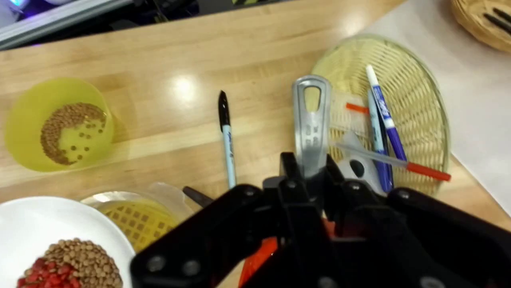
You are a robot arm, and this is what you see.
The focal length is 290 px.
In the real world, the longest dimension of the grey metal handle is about 5 cm.
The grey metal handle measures 2 cm across.
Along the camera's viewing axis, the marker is 38 cm out.
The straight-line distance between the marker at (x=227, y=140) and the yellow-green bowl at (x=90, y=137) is 18 cm.
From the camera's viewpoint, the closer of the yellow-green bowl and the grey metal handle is the grey metal handle.
